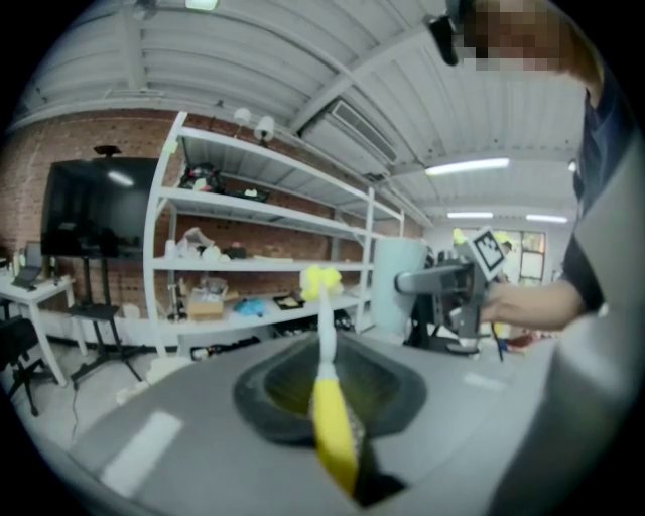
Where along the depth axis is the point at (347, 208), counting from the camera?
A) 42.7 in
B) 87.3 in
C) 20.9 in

B

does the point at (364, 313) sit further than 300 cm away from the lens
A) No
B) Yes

A

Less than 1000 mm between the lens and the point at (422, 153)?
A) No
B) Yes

A

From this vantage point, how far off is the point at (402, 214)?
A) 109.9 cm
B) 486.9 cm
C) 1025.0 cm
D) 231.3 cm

D

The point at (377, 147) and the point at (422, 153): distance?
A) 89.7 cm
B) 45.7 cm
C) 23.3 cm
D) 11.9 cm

A

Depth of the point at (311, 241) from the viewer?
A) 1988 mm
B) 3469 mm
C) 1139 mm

A

